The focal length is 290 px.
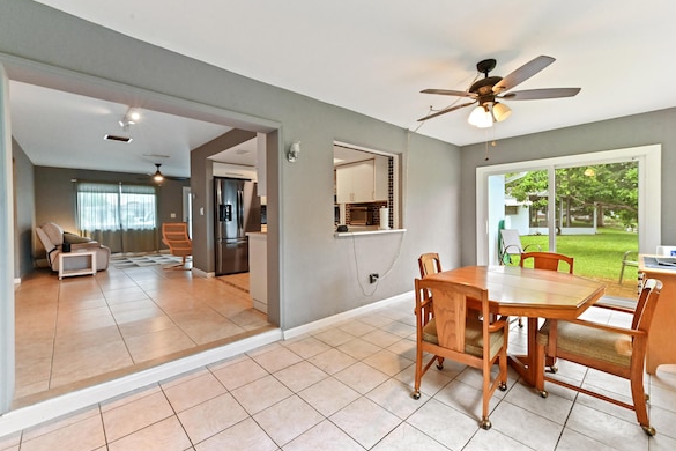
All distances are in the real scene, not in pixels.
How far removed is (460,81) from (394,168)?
1649mm

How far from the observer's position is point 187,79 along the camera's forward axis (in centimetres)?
228

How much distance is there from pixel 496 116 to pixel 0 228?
3.51 meters

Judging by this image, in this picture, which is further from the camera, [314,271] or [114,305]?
[114,305]

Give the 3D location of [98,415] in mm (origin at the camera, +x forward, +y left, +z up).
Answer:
(1833, 1500, -1189)

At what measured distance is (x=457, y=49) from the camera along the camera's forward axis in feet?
7.22

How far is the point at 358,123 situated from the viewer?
361 cm

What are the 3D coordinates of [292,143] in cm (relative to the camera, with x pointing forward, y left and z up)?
(292, 46, 83)

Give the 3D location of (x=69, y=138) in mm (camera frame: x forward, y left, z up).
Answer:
(4872, 4543, 1483)

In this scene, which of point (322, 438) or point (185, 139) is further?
point (185, 139)

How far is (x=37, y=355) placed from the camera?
247 centimetres

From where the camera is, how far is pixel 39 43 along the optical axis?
1715 mm

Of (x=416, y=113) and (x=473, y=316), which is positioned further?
(x=416, y=113)

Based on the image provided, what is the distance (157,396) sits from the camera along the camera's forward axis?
203cm

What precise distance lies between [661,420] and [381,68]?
121 inches

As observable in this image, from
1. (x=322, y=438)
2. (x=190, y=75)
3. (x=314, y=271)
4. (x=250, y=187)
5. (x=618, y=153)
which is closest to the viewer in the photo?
(x=322, y=438)

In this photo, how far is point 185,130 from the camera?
4.40 meters

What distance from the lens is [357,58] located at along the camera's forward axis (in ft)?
7.69

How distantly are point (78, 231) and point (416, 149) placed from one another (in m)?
9.06

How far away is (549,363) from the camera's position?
2354 millimetres

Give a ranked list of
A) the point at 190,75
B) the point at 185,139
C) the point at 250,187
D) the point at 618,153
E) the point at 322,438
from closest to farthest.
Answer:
the point at 322,438, the point at 190,75, the point at 618,153, the point at 185,139, the point at 250,187

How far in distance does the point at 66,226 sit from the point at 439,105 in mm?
9609

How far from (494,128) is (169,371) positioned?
489cm
